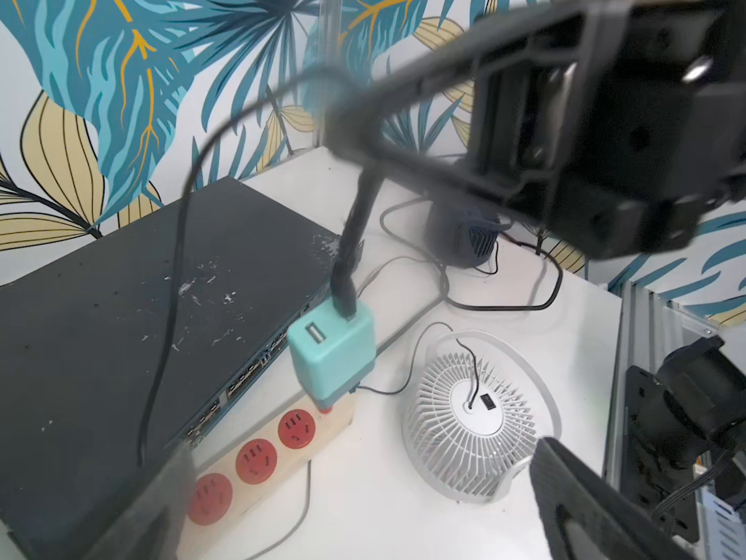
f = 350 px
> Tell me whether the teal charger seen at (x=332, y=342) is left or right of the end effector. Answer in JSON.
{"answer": "left"}
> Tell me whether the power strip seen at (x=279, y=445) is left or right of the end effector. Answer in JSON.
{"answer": "left"}
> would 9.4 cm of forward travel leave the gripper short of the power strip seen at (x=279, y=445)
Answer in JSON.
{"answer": true}
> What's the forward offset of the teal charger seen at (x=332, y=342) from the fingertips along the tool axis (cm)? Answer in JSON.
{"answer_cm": 6.2}
